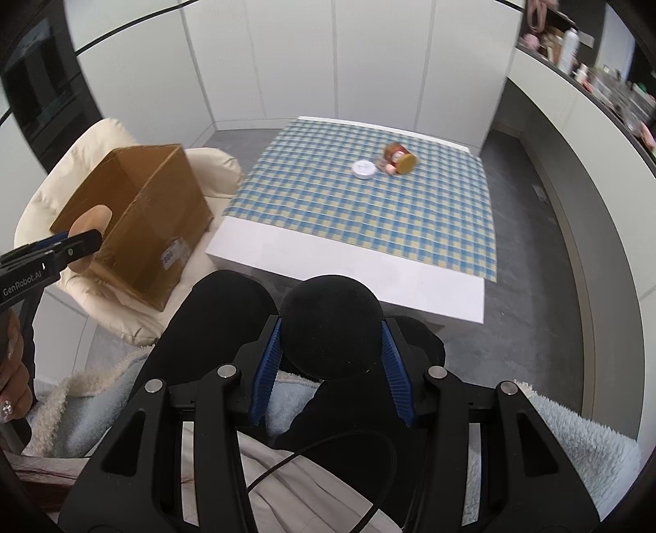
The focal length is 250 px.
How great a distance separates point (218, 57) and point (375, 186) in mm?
1388

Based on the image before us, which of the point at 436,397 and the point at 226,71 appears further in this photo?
the point at 226,71

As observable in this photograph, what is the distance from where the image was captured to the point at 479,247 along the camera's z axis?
458 mm

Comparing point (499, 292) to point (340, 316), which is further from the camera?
point (499, 292)

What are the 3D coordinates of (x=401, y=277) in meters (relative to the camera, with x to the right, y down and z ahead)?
(0.126, 0.032, 0.433)

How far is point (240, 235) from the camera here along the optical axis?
0.488m

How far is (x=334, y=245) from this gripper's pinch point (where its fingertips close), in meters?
0.347

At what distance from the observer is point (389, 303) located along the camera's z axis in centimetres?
41.2

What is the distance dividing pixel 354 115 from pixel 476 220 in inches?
44.35

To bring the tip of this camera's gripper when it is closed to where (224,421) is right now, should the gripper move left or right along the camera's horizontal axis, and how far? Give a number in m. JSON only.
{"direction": "left", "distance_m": 0.028}

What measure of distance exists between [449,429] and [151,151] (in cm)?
63.4

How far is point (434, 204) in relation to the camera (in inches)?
20.33

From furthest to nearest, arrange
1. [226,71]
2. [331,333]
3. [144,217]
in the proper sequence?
[226,71] → [144,217] → [331,333]

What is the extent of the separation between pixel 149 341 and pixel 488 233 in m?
0.717

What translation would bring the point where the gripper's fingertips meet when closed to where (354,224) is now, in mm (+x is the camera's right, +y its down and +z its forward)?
(49, -106, 364)

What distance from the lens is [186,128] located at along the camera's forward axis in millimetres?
1249

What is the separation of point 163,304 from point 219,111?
5.019ft

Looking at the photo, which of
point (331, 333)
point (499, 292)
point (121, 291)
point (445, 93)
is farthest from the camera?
point (445, 93)

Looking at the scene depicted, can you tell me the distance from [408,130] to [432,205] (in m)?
1.054

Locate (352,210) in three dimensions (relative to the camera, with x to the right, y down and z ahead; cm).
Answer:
(4.7, -10.0, 51.0)

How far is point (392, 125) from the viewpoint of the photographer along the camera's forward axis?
1310mm

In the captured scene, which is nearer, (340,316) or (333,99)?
(340,316)

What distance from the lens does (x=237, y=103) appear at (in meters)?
1.340

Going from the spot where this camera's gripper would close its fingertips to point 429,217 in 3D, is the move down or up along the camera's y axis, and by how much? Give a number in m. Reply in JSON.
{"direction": "up", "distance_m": 0.125}

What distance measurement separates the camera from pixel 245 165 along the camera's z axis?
1304 millimetres

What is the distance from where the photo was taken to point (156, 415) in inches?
1.89

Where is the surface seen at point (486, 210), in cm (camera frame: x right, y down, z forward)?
(37.0, -11.5, 50.9)
